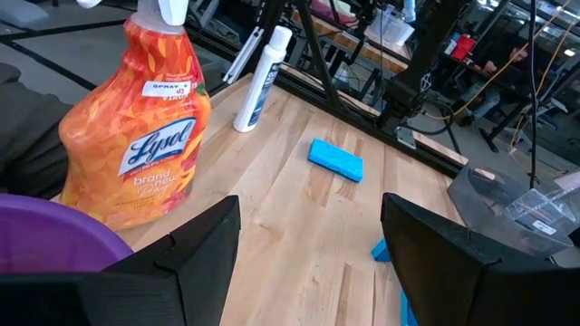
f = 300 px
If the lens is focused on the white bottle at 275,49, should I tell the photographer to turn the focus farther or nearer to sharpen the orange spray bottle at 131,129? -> nearer
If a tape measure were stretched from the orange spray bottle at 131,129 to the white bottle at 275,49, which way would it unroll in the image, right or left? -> right
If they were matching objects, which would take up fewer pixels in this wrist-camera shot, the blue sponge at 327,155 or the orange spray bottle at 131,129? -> the blue sponge
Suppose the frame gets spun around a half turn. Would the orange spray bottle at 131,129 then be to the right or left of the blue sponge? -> right
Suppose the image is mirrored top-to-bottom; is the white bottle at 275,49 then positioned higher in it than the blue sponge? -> no
